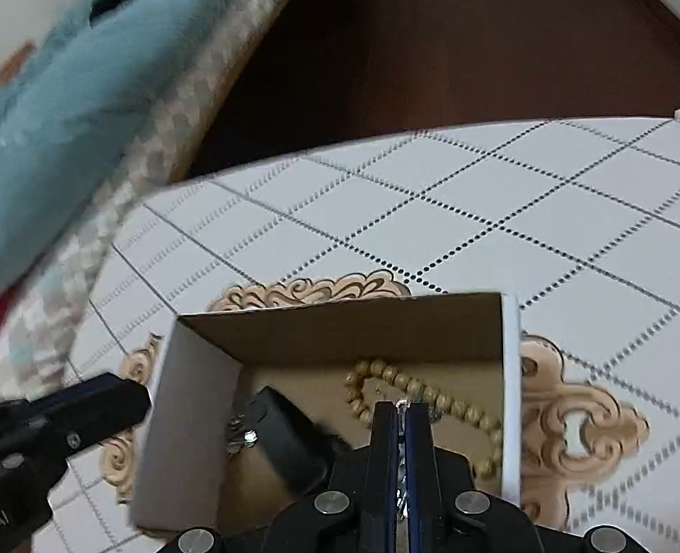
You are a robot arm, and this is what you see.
The photo places the white table located at (616, 276) at a depth of 21.0 cm.
Measured from the camera, the spot at (407, 9) is 138.7 cm away.
Between the spot at (416, 514) and the spot at (364, 13), the lens is nearest to the spot at (416, 514).
The depth of the spot at (527, 430) is 19.0 cm.
Comparing how far the spot at (103, 454) and the spot at (143, 115) are from the camera, the nearer is the spot at (103, 454).
